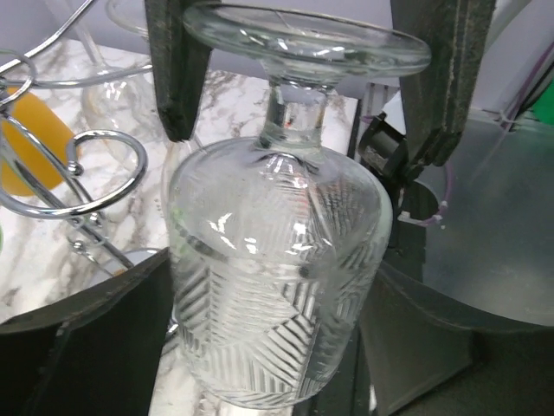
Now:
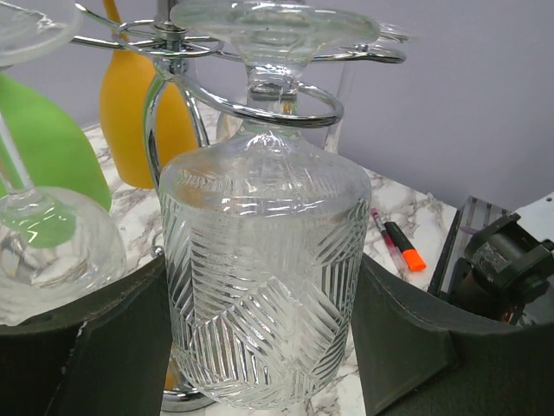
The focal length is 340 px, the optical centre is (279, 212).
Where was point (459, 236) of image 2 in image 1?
[360, 127]
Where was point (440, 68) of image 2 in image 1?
out of view
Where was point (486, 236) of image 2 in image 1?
[370, 134]
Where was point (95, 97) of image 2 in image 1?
out of view
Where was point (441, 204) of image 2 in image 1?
[342, 98]
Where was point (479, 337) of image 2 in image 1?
on the gripper
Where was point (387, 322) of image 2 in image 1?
on the gripper
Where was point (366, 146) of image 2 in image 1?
hidden
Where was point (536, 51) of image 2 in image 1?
out of view
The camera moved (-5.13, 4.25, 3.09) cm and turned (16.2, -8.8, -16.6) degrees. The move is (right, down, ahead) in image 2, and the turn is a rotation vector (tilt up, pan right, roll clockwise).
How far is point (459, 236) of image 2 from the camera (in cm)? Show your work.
Match in image 1: (360, 127)
Lens distortion: small
Corrected for the turn = (360, 127) rotated by (-16.2, 8.8, 16.6) degrees = (423, 257)
Shift in x = 423 − 459 = -36 px
Pixels from centre = 423 − 279 = 144 px
Depth = (focal length × move right − pixels from centre × move ahead) ÷ shift = (340 × (-5.13) − 144 × 3.09) ÷ (-36) = (-1744.2 − 444.96) ÷ (-36) = -2189.16 ÷ (-36) = 60.8 cm
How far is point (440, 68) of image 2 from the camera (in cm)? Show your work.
Match in image 1: out of view, so can't triangulate
Depth ≈ 61.8 cm
